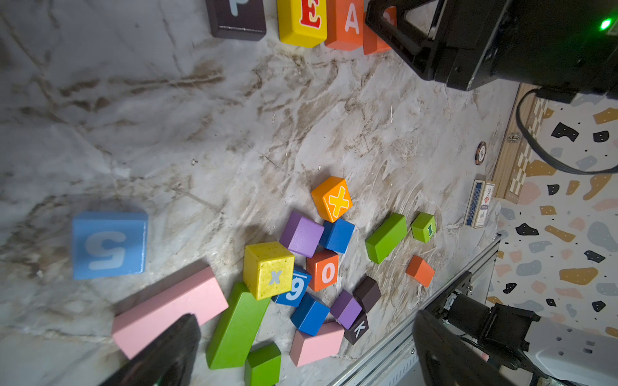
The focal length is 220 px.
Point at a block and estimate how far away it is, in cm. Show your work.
Pixel: (108, 234)
Opposite edges: (109, 276), (110, 212)
Size in the image = sqrt((110 - 109)^2 + (276 - 212)^2) = 64 px
Actual size ≈ 3.3 cm
Distance = focal length * actual size / size in the image = 220 * 3.3 / 64 = 11.3 cm
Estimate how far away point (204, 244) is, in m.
0.157
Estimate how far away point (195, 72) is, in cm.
13.3
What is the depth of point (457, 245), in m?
0.441
